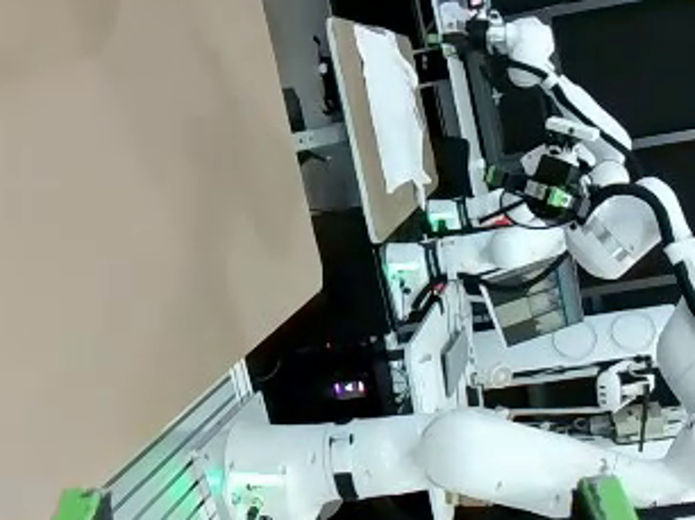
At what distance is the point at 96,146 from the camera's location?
709 millimetres

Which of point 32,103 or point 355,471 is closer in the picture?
point 32,103

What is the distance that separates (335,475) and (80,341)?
1.754 ft

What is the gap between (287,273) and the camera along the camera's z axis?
3.692 ft

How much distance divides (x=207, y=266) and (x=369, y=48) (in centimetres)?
150.6

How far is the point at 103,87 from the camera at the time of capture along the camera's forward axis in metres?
0.731

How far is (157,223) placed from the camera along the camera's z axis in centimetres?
79.6

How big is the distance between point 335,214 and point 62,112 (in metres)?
1.532

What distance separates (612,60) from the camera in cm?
430.0

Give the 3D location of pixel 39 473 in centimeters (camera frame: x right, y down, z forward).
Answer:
(-22.4, 15.5, 55.8)

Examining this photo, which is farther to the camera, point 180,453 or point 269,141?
point 269,141

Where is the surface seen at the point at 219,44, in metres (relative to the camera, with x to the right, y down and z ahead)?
(-0.163, -0.274, 1.013)

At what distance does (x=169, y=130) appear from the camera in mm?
849

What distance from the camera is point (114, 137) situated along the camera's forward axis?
0.738 meters

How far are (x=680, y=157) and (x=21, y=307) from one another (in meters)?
4.359

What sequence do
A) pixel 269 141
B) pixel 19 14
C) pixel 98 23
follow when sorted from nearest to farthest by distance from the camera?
pixel 19 14 → pixel 98 23 → pixel 269 141

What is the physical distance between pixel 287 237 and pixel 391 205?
44.98 inches

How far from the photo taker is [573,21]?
4293 mm

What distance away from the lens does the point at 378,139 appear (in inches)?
87.39

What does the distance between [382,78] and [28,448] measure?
6.347 ft

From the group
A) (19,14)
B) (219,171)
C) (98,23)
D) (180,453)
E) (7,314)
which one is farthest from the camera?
(180,453)

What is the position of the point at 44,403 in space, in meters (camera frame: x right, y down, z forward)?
(-0.227, 0.106, 0.581)
